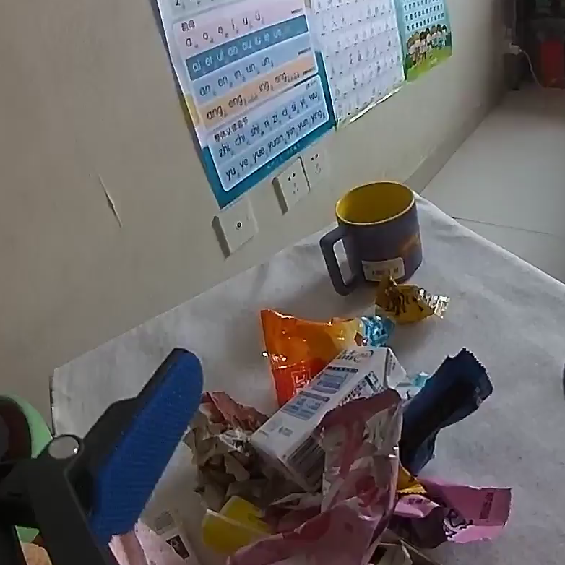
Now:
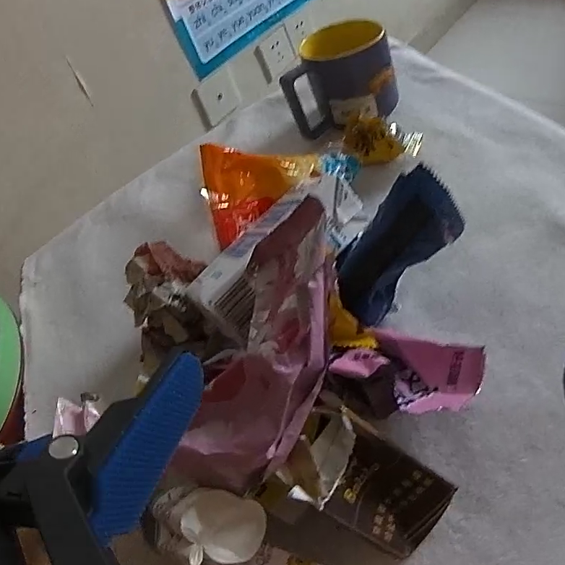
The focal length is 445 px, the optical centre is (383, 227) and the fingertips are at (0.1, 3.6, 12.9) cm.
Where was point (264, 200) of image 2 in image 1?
[316, 361]
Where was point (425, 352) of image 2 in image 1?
[463, 494]
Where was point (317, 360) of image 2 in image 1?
[390, 510]
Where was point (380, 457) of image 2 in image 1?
out of view
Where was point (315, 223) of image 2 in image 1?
[388, 406]
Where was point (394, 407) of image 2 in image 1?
[443, 539]
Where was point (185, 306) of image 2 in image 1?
[248, 452]
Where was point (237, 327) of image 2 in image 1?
[304, 476]
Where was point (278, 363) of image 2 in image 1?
[363, 514]
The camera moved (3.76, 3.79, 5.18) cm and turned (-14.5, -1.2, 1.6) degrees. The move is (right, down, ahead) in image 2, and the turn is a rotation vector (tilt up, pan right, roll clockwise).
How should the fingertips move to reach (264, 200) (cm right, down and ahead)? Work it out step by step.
Match in image 1: (316, 361)
Lens distortion: small
Without the rotation = (316, 361) rotated by (14.5, 1.2, -1.6) degrees = (330, 246)
Shift in x = 330 − 264 = 66 px
Pixels from centre = 330 − 383 = -53 px
Depth = (focal length × move right − pixels from centre × move ahead) / shift = (445 × 3.76 − (-53) × 5.18) / 66 = (1673.2 − (-274.54)) / 66 = 1947.74 / 66 = 29.5 cm
Right of the camera ≈ -8.1 cm
Down from the camera ≈ -1.9 cm
Offset = (right, down, depth) − fingertips = (-8.1, -1.9, 29.5) − (0.1, 3.6, 12.9) = (-8.2, -5.5, 16.6) cm
Between the fingers? no
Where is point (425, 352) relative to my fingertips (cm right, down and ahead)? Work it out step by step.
Match in image 1: (463, 494)
Lens distortion: too large to triangulate
Depth ≈ 21.7 cm
Right of the camera ≈ 2.1 cm
Down from the camera ≈ 6.3 cm
Offset = (right, down, depth) − fingertips = (2.1, 6.3, 21.7) − (0.1, 3.6, 12.9) = (2.0, 2.7, 8.8) cm
Between the fingers? no
